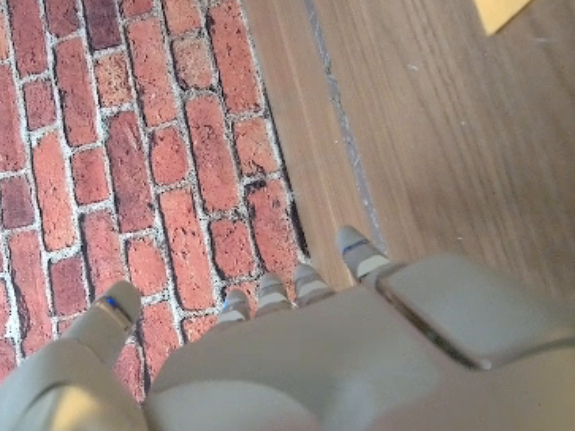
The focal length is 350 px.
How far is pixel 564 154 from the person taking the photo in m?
0.14

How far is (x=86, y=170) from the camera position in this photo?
53.9 cm

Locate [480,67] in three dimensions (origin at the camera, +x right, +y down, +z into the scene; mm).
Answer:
(73, -53, 159)

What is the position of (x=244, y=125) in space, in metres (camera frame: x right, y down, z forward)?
(-0.073, -0.133, 0.576)

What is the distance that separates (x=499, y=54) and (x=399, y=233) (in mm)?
127

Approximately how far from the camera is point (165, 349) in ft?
1.70

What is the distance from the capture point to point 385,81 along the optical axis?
22.8cm

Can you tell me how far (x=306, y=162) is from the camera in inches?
17.63

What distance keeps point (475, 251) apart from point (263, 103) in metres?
0.46

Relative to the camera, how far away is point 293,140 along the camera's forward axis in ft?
1.60

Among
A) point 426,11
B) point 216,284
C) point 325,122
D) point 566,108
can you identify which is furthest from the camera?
point 216,284

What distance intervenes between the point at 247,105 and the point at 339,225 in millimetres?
293

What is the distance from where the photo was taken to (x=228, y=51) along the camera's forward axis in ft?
1.94

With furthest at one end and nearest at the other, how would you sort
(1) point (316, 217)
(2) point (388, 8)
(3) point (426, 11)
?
(1) point (316, 217) > (2) point (388, 8) > (3) point (426, 11)

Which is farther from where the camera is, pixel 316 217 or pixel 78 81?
pixel 78 81

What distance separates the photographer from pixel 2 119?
0.54m

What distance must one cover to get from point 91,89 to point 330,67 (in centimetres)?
45.6

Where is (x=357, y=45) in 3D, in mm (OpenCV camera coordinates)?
(43, -103, 252)

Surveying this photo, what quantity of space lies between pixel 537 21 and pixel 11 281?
0.67 meters

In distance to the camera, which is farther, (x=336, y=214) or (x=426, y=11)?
(x=336, y=214)

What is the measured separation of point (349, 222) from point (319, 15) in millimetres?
166

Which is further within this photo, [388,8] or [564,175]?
[388,8]

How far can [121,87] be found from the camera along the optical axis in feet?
1.85
